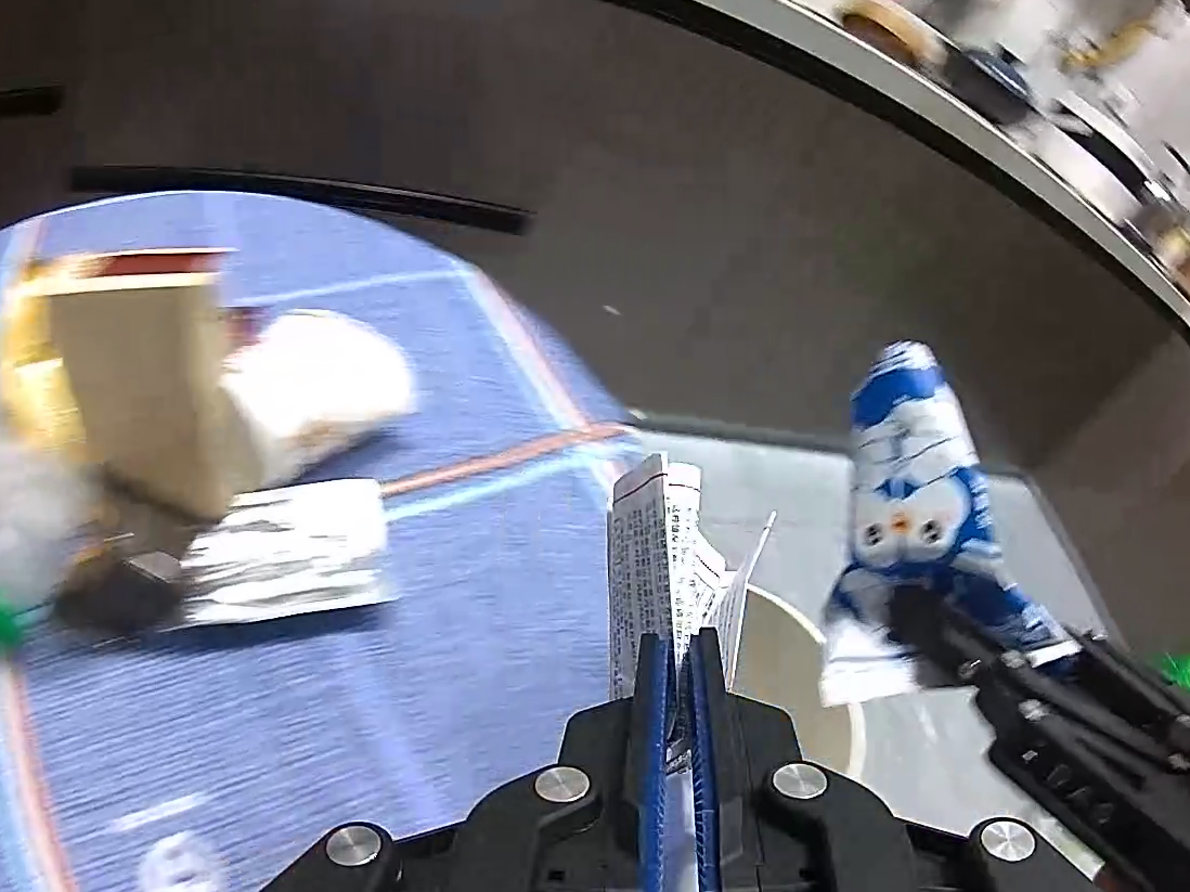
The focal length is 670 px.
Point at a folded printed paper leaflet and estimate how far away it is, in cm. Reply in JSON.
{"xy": [662, 544], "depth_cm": 13.3}
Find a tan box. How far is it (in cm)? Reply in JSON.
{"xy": [137, 376], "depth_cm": 16.6}
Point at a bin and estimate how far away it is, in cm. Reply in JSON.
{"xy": [787, 653], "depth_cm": 49.5}
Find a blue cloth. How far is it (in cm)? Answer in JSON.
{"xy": [283, 745], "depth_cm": 19.7}
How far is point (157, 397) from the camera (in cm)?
17.4
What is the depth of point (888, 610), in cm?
20.5
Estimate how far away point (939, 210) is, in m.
0.971
